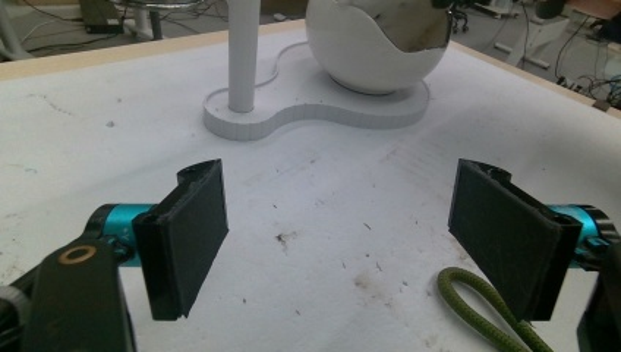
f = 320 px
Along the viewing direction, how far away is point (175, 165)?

Looks like 21.3 centimetres.

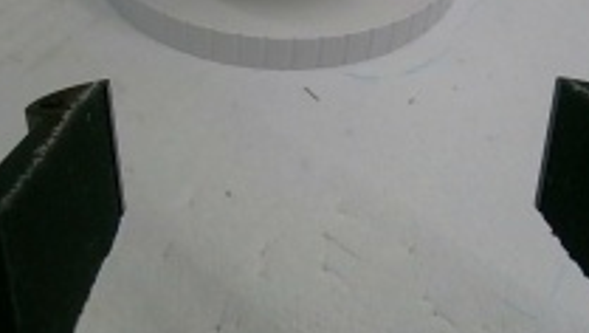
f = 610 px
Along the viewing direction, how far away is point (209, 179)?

Looks like 19.8 centimetres.

